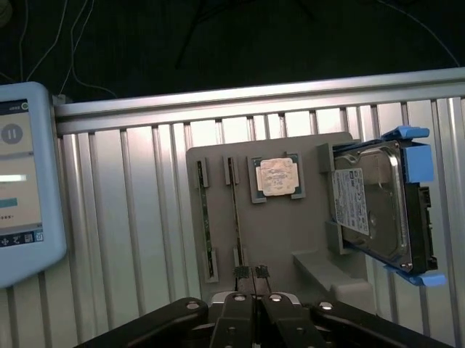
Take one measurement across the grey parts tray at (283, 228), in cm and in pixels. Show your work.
Physical size ≈ 16.8 cm
Edges: (194, 229), (330, 215)
Size in the image = √((330 - 194)² + (229 - 215)²) = 137 px
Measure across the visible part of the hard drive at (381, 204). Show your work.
Physical size ≈ 10.2 cm
Edges: (375, 141), (388, 264)
Size in the image = √((388 - 375)² + (264 - 141)²) = 124 px
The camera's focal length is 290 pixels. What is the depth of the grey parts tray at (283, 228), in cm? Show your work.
Depth = focal length · physical size / size in the image = 290 · 16.8 / 137 = 35.6 cm
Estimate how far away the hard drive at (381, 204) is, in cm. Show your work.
Depth = focal length · physical size / size in the image = 290 · 10.2 / 124 = 23.9 cm
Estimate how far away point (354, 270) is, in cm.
35.2
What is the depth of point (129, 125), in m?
0.356
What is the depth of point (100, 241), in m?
0.353
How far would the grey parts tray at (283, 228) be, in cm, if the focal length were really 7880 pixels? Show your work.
Depth = focal length · physical size / size in the image = 7880 · 16.8 / 137 = 966.3 cm
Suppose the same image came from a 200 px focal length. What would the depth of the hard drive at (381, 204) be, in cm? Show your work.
Depth = focal length · physical size / size in the image = 200 · 10.2 / 124 = 16.5 cm
